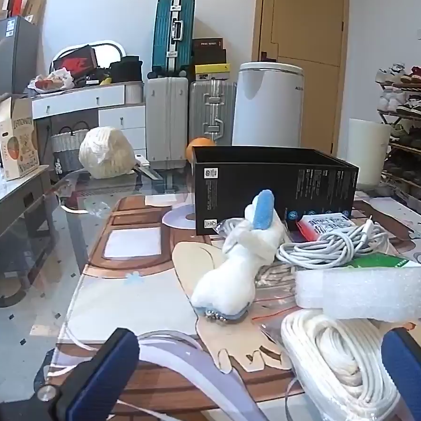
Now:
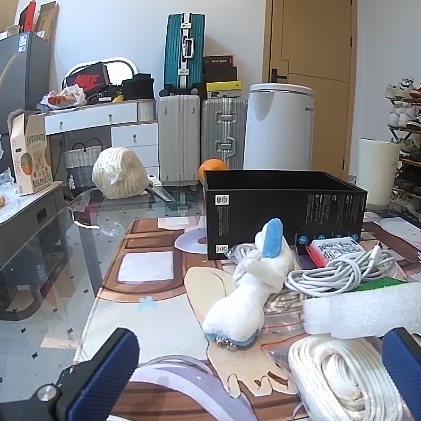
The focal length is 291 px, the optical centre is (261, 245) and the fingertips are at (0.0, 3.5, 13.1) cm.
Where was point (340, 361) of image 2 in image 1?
[335, 334]
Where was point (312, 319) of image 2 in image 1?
[304, 293]
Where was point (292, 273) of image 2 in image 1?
[283, 246]
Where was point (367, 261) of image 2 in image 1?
[360, 235]
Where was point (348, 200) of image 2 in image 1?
[339, 176]
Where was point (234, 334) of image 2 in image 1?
[224, 307]
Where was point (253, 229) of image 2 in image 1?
[243, 204]
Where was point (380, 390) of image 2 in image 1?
[377, 365]
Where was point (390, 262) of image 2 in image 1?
[382, 237]
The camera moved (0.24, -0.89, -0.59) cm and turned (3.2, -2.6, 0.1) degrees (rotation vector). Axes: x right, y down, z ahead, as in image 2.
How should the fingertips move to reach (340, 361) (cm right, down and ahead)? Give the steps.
Same point in image 1: (335, 334)
Lens distortion: too large to triangulate
Depth ≈ 15.5 cm
Right of the camera ≈ 4.6 cm
Down from the camera ≈ 6.7 cm
From the fingertips = (right, down, depth) − fingertips = (4.6, 6.7, 15.5) − (0.0, 3.5, 13.1) = (4.6, 3.2, 2.4) cm
Would the fingertips close on that exact spot? no
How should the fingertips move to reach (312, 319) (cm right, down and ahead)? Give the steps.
Same point in image 1: (304, 293)
Lens distortion: too large to triangulate
Depth ≈ 17.7 cm
Right of the camera ≈ 3.2 cm
Down from the camera ≈ 4.7 cm
From the fingertips = (right, down, depth) − fingertips = (3.2, 4.7, 17.7) − (0.0, 3.5, 13.1) = (3.2, 1.2, 4.6) cm
Would the fingertips close on that exact spot? no
